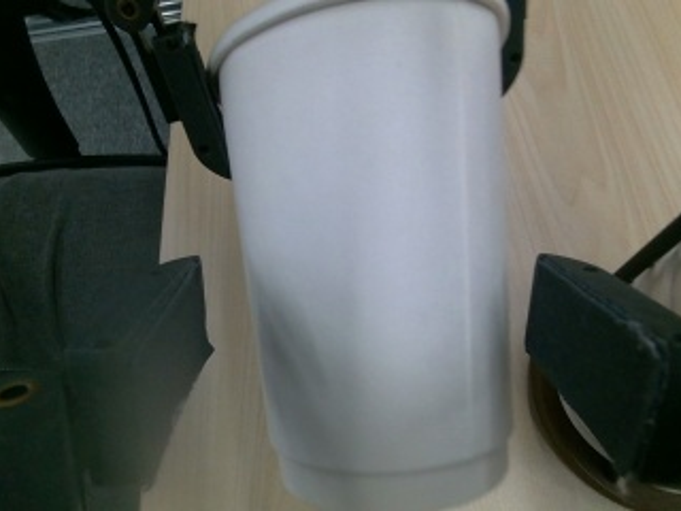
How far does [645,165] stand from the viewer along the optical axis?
27.4 cm

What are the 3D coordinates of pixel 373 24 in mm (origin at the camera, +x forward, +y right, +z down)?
(92, 7, -46)

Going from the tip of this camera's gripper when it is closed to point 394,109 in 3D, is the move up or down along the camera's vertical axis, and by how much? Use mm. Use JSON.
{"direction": "up", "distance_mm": 36}

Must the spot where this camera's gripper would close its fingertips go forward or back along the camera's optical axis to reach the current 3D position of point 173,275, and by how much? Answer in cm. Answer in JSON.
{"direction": "back", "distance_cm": 3.2}

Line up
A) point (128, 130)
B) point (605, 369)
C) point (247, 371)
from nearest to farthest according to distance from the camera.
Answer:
point (605, 369) → point (247, 371) → point (128, 130)

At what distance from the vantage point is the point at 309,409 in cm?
10.3

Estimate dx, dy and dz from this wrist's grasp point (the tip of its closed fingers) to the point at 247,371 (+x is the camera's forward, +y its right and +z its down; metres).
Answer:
(0.124, -0.053, 0.053)

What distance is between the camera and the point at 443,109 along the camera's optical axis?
0.10 meters

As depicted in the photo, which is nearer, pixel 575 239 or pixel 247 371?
pixel 247 371

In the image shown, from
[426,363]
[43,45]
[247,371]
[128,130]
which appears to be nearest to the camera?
[426,363]

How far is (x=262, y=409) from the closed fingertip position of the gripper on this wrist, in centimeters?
14.3

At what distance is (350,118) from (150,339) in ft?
0.19

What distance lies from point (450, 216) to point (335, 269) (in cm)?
2.6

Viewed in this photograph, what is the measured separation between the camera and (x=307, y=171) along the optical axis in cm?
9.7

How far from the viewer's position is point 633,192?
26.8cm

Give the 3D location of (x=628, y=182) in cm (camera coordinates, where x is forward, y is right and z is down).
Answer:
(27.1, 16.7, -4.3)

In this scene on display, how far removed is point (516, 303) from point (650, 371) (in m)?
0.19

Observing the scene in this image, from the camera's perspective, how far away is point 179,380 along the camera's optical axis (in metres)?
0.07

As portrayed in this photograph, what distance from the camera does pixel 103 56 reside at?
3.966ft

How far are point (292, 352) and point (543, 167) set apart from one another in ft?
0.76

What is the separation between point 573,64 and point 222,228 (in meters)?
0.25

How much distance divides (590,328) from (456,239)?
0.03 m

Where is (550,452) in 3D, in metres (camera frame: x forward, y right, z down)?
(0.217, 0.097, 0.092)

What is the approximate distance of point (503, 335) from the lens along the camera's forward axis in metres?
0.09

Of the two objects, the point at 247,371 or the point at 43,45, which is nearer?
the point at 247,371

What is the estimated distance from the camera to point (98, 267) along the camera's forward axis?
33.1 cm
